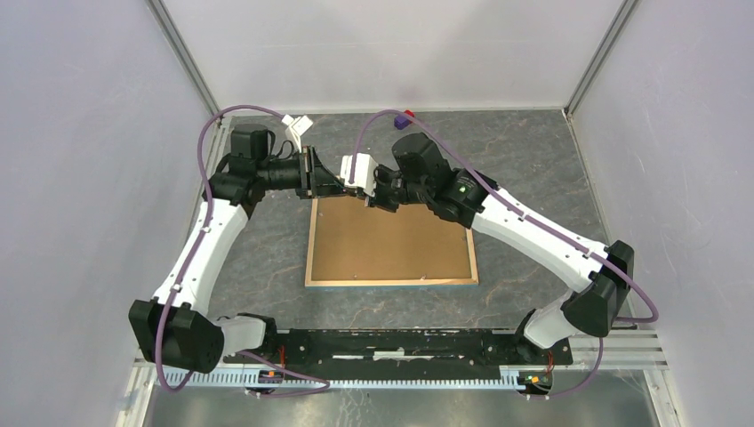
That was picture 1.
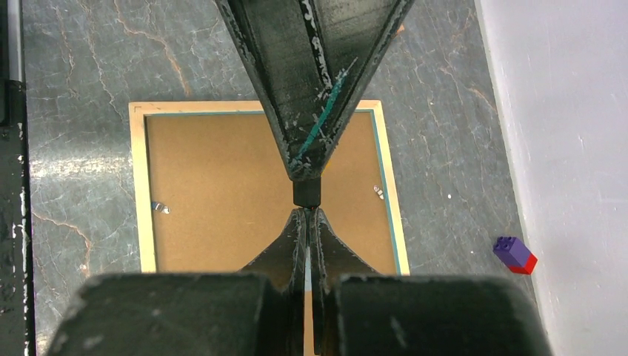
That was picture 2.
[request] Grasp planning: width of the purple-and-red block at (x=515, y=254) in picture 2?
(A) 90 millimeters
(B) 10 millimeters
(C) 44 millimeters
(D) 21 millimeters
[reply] C
